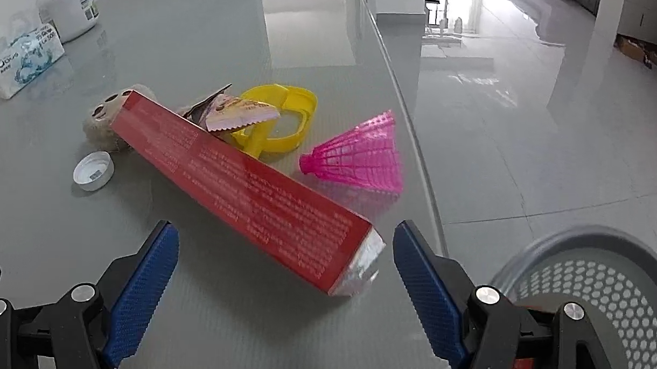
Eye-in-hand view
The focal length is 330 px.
Query: Does the long red box at (246, 190) measure less than 5 cm from side to side?
Result: yes
Query: Give the depth of the grey table at (230, 346) relative to the camera. Use cm.
Result: 15.4 cm
Query: Say which is more distant from the camera: the torn snack wrapper at (238, 112) or the long red box at (246, 190).
Result: the torn snack wrapper
Query: Give me the depth of the pink shuttlecock at (362, 155). Use cm.
Result: 20.0 cm
